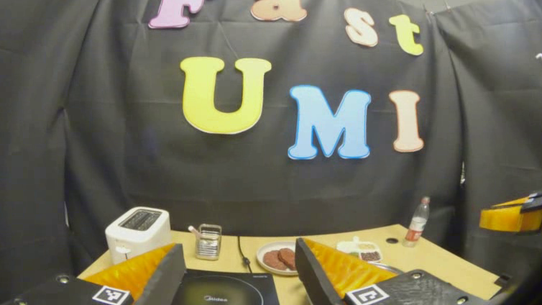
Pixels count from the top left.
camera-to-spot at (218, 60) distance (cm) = 78
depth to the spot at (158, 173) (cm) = 80
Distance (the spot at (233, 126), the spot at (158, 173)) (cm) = 35
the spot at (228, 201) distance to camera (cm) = 86
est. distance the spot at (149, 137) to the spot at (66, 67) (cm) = 53
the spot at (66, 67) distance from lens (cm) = 60
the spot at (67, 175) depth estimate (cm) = 67
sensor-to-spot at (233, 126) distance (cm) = 83
